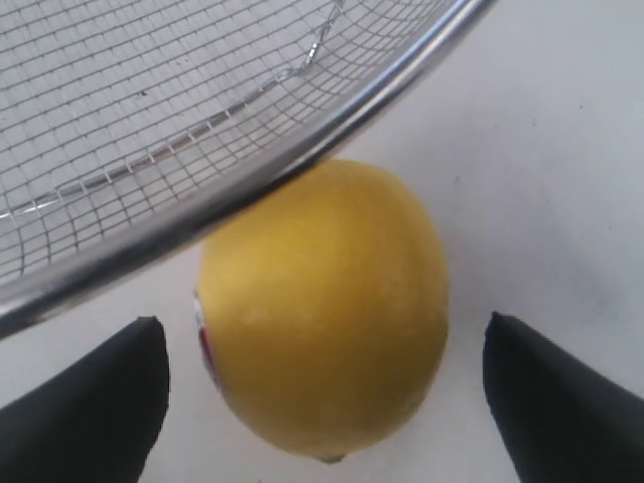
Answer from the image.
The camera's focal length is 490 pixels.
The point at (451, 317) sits 149 mm from the camera.
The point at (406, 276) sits 99 mm from the camera.
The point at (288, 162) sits 86 mm from the camera.
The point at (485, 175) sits 166 mm from the camera.
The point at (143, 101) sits 155 mm from the camera.
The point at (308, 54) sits 164 mm from the camera.
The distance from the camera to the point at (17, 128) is 149 mm.
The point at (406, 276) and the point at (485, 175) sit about 82 mm from each other.
